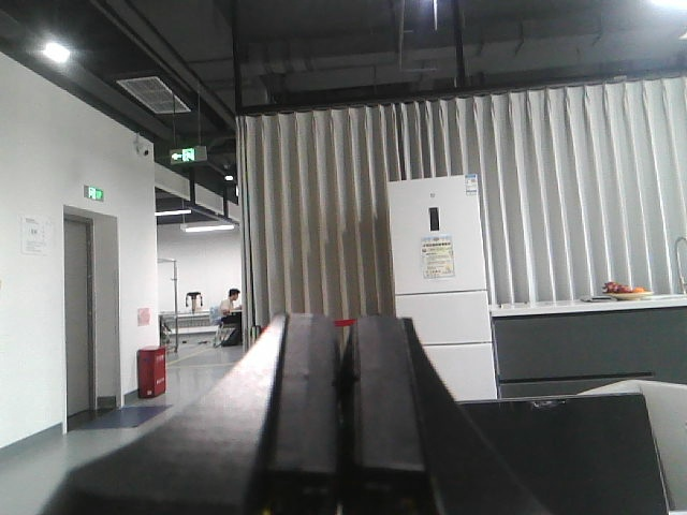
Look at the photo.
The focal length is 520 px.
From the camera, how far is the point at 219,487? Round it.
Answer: Approximately 6 centimetres
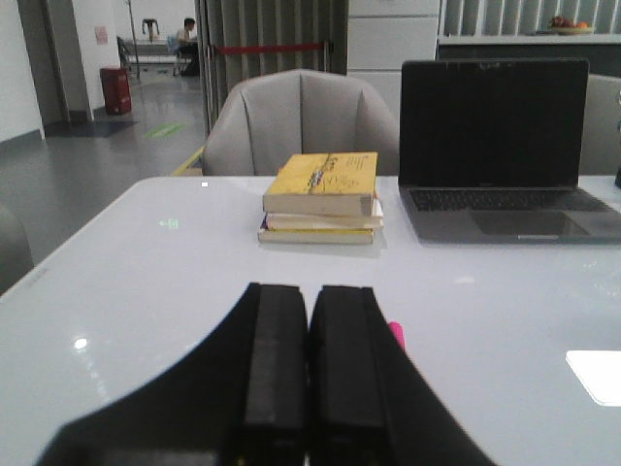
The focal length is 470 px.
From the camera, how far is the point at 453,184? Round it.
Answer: Approximately 81 centimetres
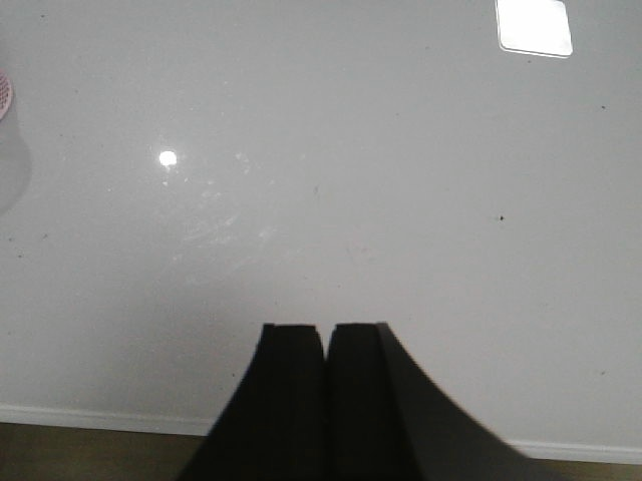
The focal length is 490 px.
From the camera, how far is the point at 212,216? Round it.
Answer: Approximately 38 centimetres
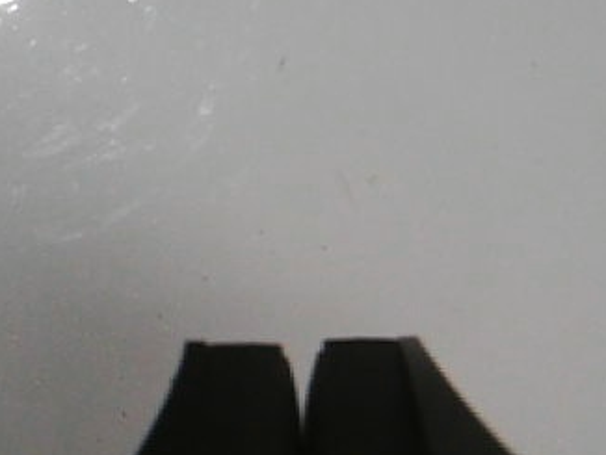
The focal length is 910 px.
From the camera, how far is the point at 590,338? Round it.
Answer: Approximately 36 centimetres
